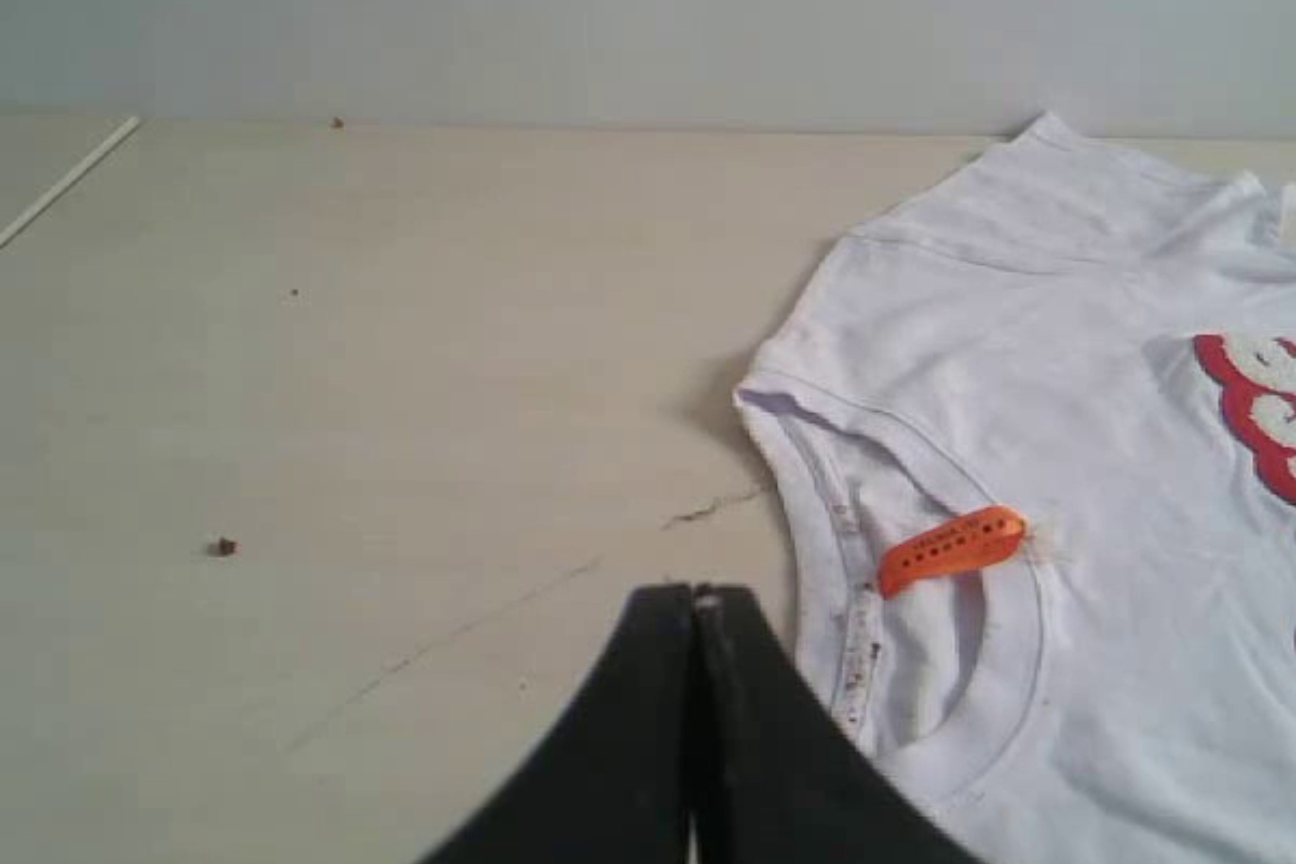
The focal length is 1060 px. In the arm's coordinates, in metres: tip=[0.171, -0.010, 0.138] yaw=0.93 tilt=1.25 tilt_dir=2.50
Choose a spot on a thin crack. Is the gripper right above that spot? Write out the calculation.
Thin crack: at (713, 504)
Spot straight below the gripper: below the image
Offset right in the image ~ 0.010 m
Offset up in the image ~ 0.199 m
Image right, in the arm's axes = (cos(yaw), sin(yaw)) = (cos(0.93), sin(0.93)) = (0.598, 0.802)
Image up, in the arm's axes = (-sin(yaw), cos(yaw)) = (-0.802, 0.598)
Move = offset right * image right + offset up * image up = 0.010 * (0.598, 0.802) + 0.199 * (-0.802, 0.598) = (-0.154, 0.127) m
Target = tip + move = (0.171, -0.010) + (-0.154, 0.127) = (0.017, 0.117) m
Distance to move = sqrt((-0.154)**2 + 0.127**2) = 0.200 m
Lined up (within 0.02 m)? 0.200 >= 0.02, so no
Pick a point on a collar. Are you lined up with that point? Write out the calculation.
Collar: at (1016, 666)
Spot straight below the gripper: below the image
Offset right in the image ~ 0.101 m
Offset up in the image ~ 0.126 m
Image right, in the arm's axes = (cos(yaw), sin(yaw)) = (cos(0.93), sin(0.93)) = (0.598, 0.802)
Image up, in the arm's axes = (-sin(yaw), cos(yaw)) = (-0.802, 0.598)
Move = offset right * image right + offset up * image up = 0.101 * (0.598, 0.802) + 0.126 * (-0.802, 0.598) = (-0.041, 0.156) m
Target = tip + move = (0.171, -0.010) + (-0.041, 0.156) = (0.130, 0.146) m
Distance to move = sqrt((-0.041)**2 + 0.156**2) = 0.161 m
Lined up (within 0.02 m)? 0.161 >= 0.02, so no
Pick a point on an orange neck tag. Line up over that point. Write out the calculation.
Orange neck tag: at (951, 549)
Spot straight below the gripper: below the image
Offset right in the image ~ 0.086 m
Offset up in the image ~ 0.163 m
Image right, in the arm's axes = (cos(yaw), sin(yaw)) = (cos(0.93), sin(0.93)) = (0.598, 0.802)
Image up, in the arm's axes = (-sin(yaw), cos(yaw)) = (-0.802, 0.598)
Move = offset right * image right + offset up * image up = 0.086 * (0.598, 0.802) + 0.163 * (-0.802, 0.598) = (-0.079, 0.166) m
Target = tip + move = (0.171, -0.010) + (-0.079, 0.166) = (0.092, 0.156) m
Distance to move = sqrt((-0.079)**2 + 0.166**2) = 0.184 m
Lined up before the move (within 0.02 m)? 0.184 >= 0.02, so no
